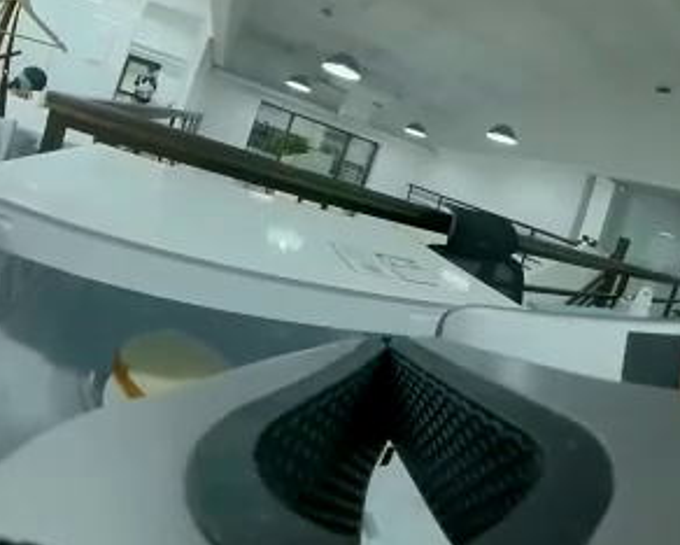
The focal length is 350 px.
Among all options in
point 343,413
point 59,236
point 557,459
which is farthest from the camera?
point 59,236

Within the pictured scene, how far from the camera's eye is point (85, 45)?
128.28 inches

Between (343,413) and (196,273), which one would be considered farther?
(196,273)

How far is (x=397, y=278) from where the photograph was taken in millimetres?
271

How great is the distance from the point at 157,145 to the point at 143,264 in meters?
0.751

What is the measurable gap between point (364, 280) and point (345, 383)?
0.482 ft

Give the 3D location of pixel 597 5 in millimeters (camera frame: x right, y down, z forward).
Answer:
(2374, -2308, 2075)

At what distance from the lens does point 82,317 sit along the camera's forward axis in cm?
38.4

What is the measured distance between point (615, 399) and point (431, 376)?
1.79 inches

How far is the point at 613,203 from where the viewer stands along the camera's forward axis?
4.655m

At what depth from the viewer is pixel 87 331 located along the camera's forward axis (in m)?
0.372

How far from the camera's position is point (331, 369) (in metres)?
0.099

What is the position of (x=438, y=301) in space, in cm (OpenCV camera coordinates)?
(6.9, 2.2, 24.8)

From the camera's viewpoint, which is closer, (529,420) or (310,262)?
(529,420)

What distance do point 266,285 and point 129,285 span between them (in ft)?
0.244

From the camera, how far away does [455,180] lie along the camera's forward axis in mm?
6075

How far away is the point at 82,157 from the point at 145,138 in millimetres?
578

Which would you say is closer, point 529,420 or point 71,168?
point 529,420

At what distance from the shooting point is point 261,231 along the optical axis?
0.897 ft

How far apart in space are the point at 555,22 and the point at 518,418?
4080 mm

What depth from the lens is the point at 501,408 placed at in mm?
74

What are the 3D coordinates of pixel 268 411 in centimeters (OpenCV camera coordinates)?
(-1.6, 3.1, 7.9)

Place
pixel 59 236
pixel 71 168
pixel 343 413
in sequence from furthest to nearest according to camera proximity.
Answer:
pixel 71 168, pixel 59 236, pixel 343 413
